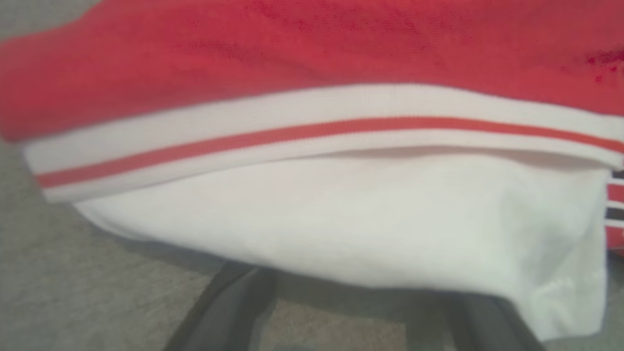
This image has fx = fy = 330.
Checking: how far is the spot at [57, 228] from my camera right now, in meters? Somewhere near 0.100 meters.
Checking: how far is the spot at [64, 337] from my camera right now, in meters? Somewhere near 0.088 meters.
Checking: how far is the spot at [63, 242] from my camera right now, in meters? Somewhere near 0.098 meters.
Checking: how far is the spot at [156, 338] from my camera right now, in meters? Somewhere near 0.090 meters.
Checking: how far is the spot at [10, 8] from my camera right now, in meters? Somewhere near 0.139 meters.
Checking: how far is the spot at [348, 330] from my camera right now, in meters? Somewhere near 0.097 meters.
